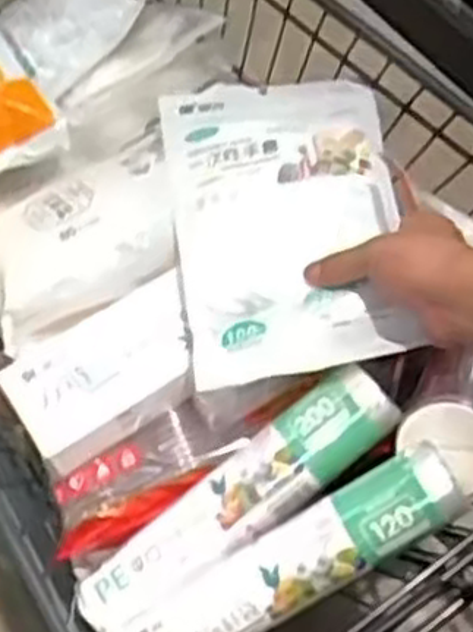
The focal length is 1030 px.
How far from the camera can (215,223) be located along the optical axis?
737mm

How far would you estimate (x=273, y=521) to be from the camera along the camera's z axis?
2.273 feet

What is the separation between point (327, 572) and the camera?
0.636m

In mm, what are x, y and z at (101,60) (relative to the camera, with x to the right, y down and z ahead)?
(-122, -231, 952)

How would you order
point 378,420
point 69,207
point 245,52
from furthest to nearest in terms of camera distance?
1. point 245,52
2. point 69,207
3. point 378,420

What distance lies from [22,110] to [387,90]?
0.278 metres

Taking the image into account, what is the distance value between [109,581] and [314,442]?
17.0cm

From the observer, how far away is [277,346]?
0.690 metres

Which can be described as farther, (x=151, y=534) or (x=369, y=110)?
(x=369, y=110)

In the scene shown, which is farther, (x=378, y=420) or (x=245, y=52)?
(x=245, y=52)

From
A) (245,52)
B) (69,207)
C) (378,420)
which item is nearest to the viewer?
(378,420)

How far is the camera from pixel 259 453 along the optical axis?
2.291 feet

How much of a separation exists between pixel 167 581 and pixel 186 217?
25.3 centimetres

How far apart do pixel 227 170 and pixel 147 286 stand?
103 mm

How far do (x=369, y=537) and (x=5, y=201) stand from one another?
41.1cm

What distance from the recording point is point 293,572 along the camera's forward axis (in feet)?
2.097

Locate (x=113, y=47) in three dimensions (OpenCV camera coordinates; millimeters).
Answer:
(-111, -242, 950)

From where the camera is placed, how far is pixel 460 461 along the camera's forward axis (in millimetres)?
671

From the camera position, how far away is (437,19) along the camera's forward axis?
1.694 m

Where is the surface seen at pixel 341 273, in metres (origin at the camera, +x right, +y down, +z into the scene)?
(0.069, -0.028, 0.678)

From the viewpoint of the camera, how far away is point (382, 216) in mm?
725

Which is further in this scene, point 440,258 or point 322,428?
point 322,428

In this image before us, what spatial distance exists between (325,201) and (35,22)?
0.385 metres
